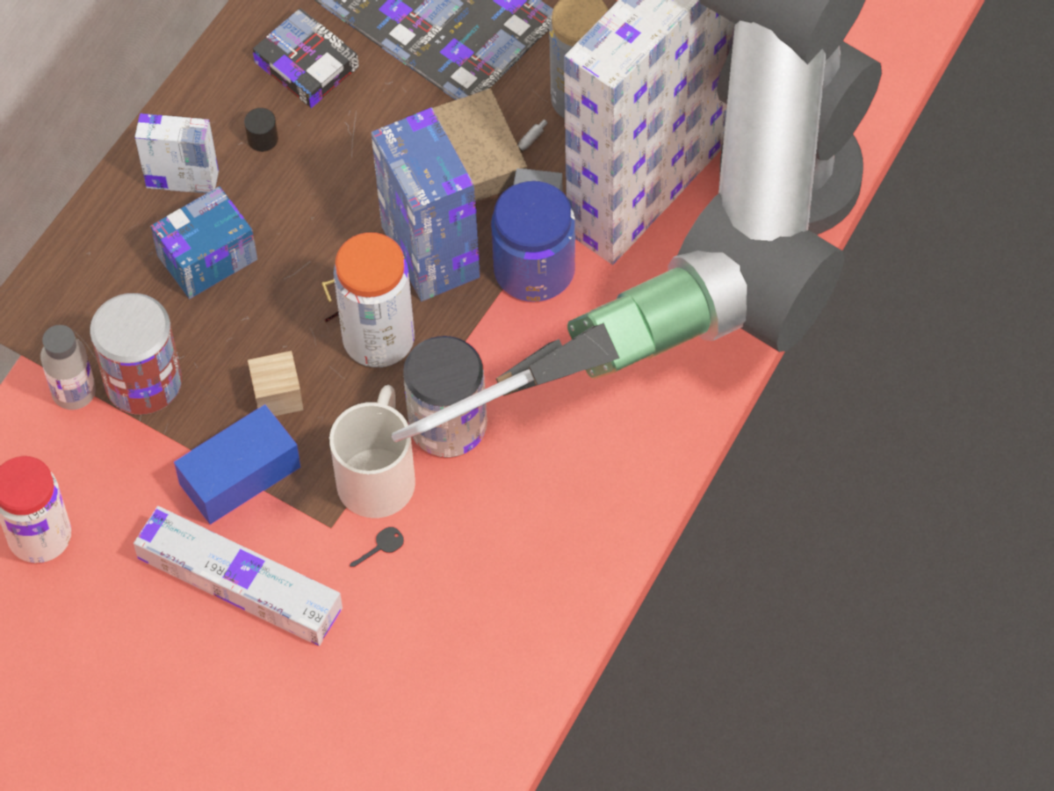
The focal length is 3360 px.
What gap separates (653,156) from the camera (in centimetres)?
317.9

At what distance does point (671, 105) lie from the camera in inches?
123.53

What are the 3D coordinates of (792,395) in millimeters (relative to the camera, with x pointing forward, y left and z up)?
(4271, -338, 1)

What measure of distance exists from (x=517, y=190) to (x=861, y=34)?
0.437 meters

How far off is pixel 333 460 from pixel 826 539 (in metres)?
1.221

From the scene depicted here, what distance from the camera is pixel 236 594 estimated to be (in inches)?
120.94

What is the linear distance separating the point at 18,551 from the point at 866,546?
4.551 ft

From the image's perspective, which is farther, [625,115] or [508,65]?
[508,65]

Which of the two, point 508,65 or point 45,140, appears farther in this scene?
point 45,140

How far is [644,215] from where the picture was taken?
3.255 m

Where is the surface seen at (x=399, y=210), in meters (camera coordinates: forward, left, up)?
(3.167, 0.121, 0.174)

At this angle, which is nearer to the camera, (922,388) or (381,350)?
(381,350)

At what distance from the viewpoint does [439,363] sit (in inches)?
121.68

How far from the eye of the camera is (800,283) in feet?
9.687

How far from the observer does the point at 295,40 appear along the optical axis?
336.7 centimetres

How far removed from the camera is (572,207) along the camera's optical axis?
3233 mm

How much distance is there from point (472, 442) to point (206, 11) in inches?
49.12

